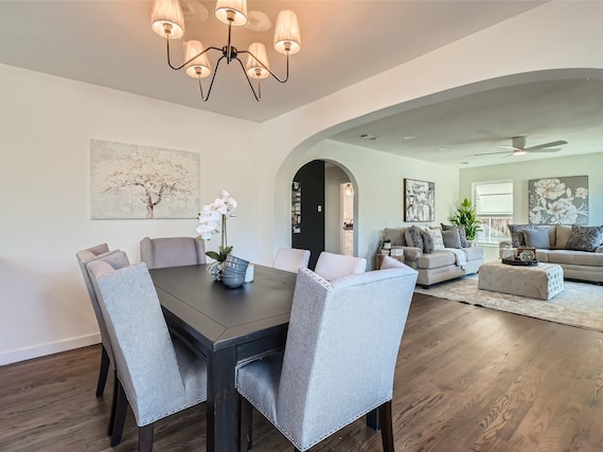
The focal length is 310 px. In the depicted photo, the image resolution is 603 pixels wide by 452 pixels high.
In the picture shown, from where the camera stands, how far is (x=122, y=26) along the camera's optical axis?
203 centimetres

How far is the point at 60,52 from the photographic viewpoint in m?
2.36

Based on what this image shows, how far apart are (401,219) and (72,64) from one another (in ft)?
17.6

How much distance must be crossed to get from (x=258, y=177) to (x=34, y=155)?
2158mm

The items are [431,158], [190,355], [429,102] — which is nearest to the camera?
[190,355]

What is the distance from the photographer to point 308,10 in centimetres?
182

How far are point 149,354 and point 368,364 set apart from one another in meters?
0.87

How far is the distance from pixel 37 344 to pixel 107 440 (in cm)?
166

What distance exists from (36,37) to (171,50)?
853mm

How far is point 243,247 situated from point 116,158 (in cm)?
163

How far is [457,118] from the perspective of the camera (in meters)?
3.72

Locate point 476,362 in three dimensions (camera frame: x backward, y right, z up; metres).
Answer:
(-2.40, 1.40, -1.09)

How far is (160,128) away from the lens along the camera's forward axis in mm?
3285

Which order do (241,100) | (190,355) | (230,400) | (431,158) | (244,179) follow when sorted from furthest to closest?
1. (431,158)
2. (244,179)
3. (241,100)
4. (190,355)
5. (230,400)

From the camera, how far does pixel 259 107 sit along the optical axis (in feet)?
11.3

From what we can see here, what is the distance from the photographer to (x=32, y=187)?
2.69m

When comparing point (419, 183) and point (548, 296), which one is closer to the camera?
point (548, 296)

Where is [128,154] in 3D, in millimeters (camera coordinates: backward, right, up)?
(-3090, -1674, 703)

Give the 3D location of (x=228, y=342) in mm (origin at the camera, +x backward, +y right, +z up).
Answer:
(-1088, -252, -405)

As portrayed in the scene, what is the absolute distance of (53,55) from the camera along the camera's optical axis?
7.91 feet

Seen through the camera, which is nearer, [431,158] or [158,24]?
[158,24]

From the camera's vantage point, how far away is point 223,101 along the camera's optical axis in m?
3.27

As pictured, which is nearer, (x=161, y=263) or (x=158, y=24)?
(x=158, y=24)
